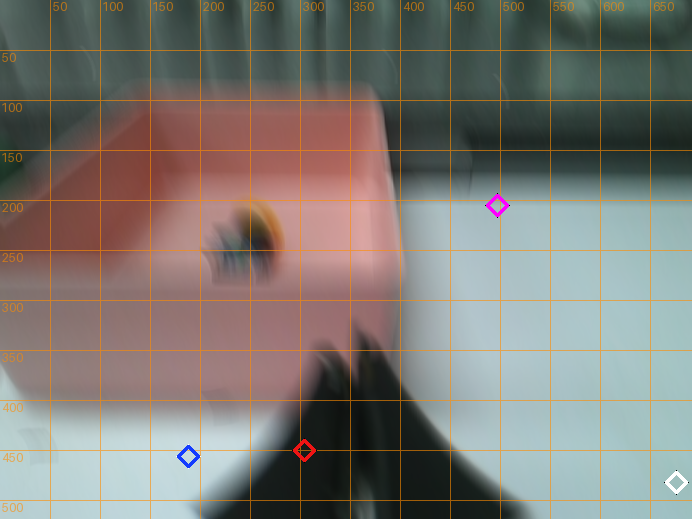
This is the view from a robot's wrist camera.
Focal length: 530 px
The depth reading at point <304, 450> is 8 centimetres.
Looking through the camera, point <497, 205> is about 55 centimetres away.
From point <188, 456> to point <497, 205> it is 38 centimetres.
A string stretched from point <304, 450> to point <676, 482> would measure 29 centimetres.
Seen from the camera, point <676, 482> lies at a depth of 28 centimetres.
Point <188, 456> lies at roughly 29 centimetres from the camera.
